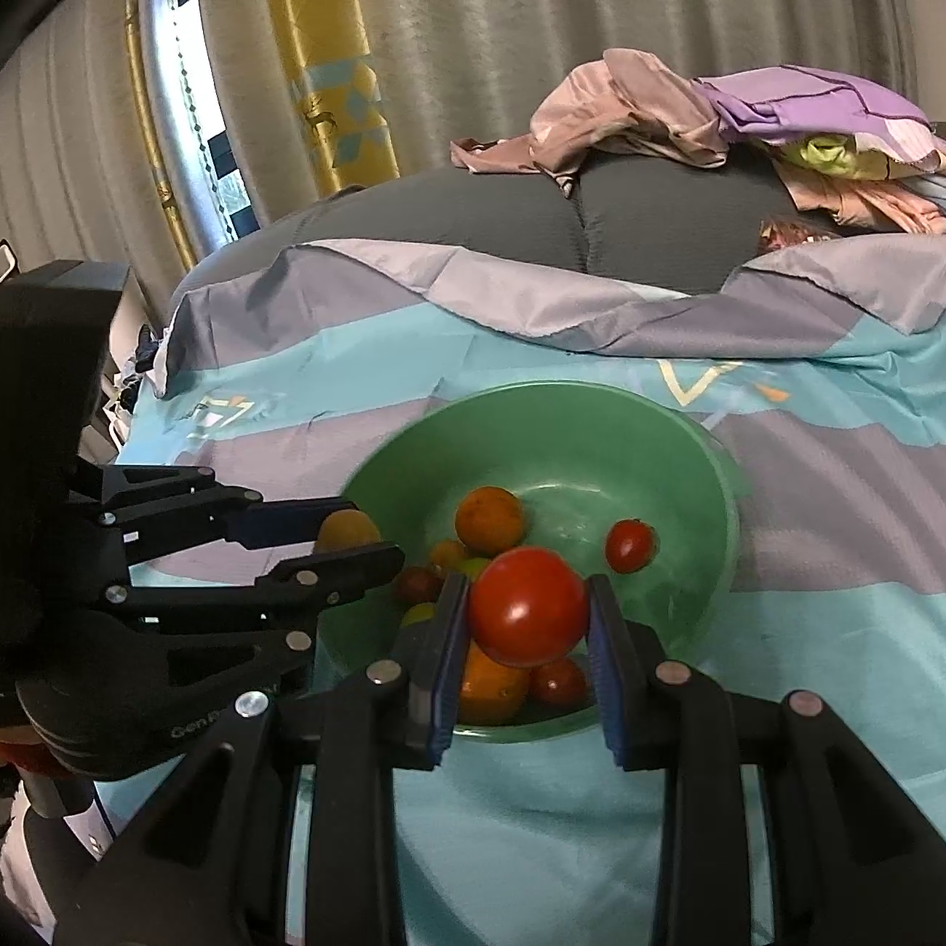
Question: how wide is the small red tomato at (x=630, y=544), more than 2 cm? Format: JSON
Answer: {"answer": true}

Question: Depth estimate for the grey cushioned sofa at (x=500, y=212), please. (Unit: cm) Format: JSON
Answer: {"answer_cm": 48.8}

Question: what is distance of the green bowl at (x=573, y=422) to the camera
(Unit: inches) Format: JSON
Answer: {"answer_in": 10.6}

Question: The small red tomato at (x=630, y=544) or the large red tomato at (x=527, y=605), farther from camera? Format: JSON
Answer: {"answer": "small red tomato"}

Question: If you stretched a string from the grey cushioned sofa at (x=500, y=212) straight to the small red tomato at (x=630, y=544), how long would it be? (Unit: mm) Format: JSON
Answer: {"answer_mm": 453}

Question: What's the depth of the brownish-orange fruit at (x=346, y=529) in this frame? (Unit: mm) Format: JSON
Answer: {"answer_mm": 160}

